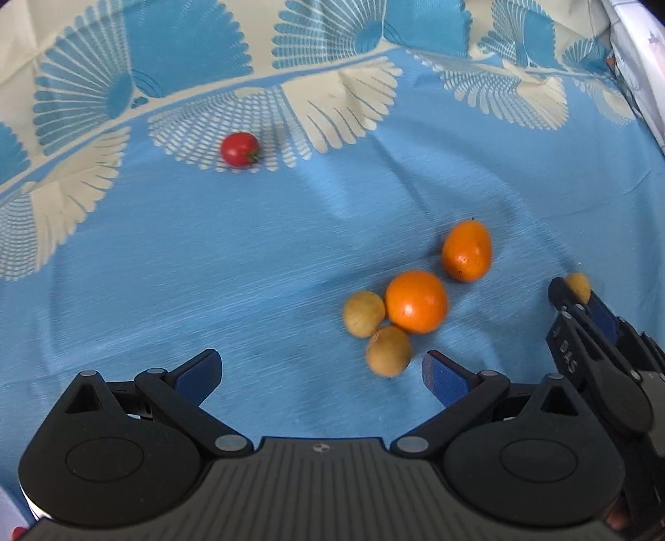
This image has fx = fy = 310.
Query: I want the depth gap: how far behind the point at <480, 227> is the point at <359, 58>? (Unit: inches)
Result: 4.1
Query: So how far away from us is the point at <472, 270> in this picture? (Unit: inches)
Result: 7.1
Query: Which has the larger depth value, the point at <319, 208> or the point at <256, 380>?
Result: point at <319, 208>
Query: Tell me the distance from the camera to the point at <173, 127>. (Unit: inches)
Result: 10.2
